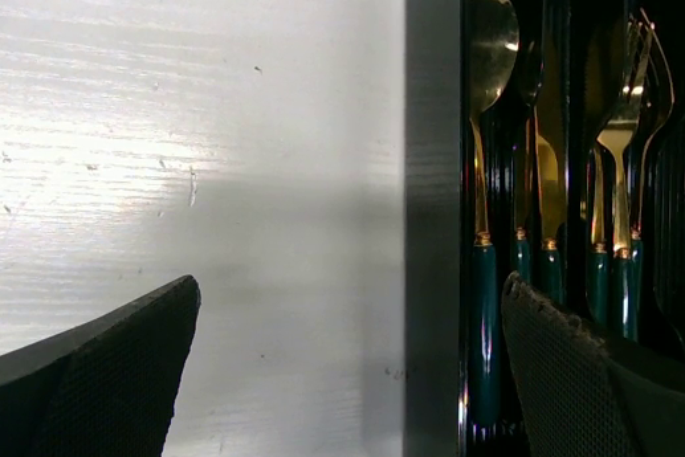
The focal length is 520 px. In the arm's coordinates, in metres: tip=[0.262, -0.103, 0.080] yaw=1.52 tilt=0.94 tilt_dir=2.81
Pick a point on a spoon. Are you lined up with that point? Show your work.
Spoon: pixel (493, 40)
Going straight down, the gripper lands at: (295, 268)
Gap right in the picture ≈ 0.070 m
Gap up in the picture ≈ 0.090 m
Picture right, in the arm's axes = (cos(yaw), sin(yaw)) = (cos(1.52), sin(1.52)) = (0.051, 0.999)
Picture up, in the arm's axes = (-sin(yaw), cos(yaw)) = (-0.999, 0.051)
Move = gap right · picture right + gap up · picture up = 0.070 · (0.051, 0.999) + 0.090 · (-0.999, 0.051) = (-0.086, 0.075) m
New position = tip + move = (0.262, -0.103) + (-0.086, 0.075) = (0.176, -0.028) m
Length of the move = √((-0.086)² + 0.075²) = 0.114 m
Lined up (within 0.02 m)? 0.114 ≥ 0.02, so no
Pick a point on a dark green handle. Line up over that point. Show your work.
Dark green handle: pixel (484, 338)
Going straight down, the gripper lands at: (295, 268)
Gap right in the picture ≈ 0.077 m
Gap up in the picture ≈ -0.030 m
Picture right, in the arm's axes = (cos(yaw), sin(yaw)) = (cos(1.52), sin(1.52)) = (0.051, 0.999)
Picture up, in the arm's axes = (-sin(yaw), cos(yaw)) = (-0.999, 0.051)
Move = gap right · picture right + gap up · picture up = 0.077 · (0.051, 0.999) + (-0.030) · (-0.999, 0.051) = (0.034, 0.075) m
New position = tip + move = (0.262, -0.103) + (0.034, 0.075) = (0.296, -0.028) m
Length of the move = √(0.034² + 0.075²) = 0.082 m
Already lined up (within 0.02 m)? 0.082 ≥ 0.02, so no
